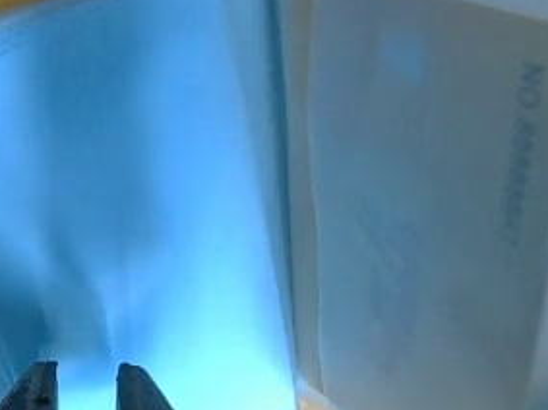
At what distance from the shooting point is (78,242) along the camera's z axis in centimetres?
13.7

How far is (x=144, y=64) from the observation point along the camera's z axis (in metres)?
0.133

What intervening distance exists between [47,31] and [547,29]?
0.216 ft

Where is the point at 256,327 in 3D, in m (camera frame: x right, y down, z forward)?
(-0.004, 0.025, 0.169)

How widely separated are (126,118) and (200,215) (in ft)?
0.080

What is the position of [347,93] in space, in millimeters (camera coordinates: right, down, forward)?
(11, -17, 140)

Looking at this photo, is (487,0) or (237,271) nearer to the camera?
(487,0)

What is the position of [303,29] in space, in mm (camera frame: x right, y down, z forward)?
(4, -28, 143)

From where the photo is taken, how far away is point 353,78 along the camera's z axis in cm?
13.8

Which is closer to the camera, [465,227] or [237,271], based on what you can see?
[465,227]

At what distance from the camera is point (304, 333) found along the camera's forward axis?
0.172 metres

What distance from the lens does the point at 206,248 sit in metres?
0.154

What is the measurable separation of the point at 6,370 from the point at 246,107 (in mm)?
62

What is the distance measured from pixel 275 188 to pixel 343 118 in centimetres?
2.2

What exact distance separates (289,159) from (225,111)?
0.69 inches

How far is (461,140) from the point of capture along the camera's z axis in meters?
0.123

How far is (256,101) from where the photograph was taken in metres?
0.148

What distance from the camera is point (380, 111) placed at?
0.135 metres

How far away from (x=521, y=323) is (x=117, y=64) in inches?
2.74

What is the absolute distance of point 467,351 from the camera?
0.133m
